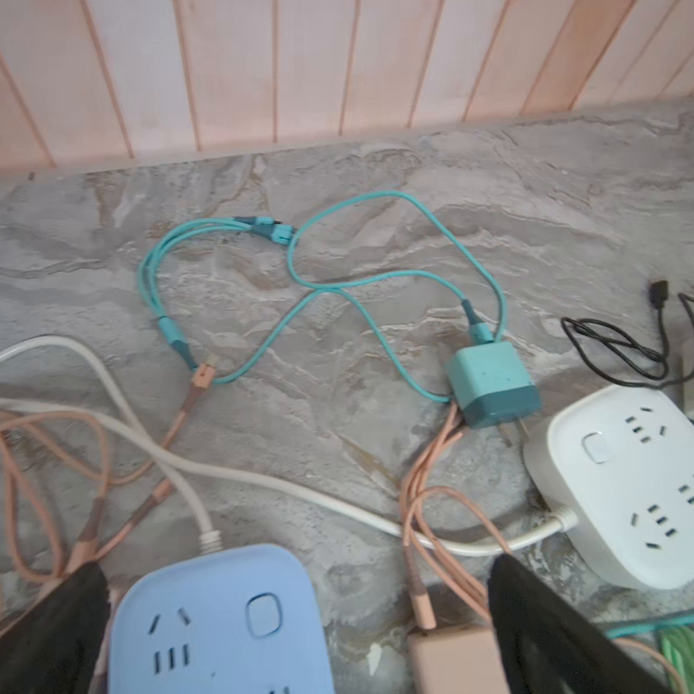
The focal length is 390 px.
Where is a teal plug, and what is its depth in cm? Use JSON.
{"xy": [494, 386], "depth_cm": 23.8}
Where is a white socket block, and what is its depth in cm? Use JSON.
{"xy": [635, 481], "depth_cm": 22.3}
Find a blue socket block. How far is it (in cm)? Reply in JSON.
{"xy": [222, 626], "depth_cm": 18.3}
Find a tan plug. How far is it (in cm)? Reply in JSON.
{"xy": [456, 654], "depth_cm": 18.7}
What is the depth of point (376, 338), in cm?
28.8
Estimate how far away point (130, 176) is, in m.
0.343
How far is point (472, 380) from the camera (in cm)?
24.0
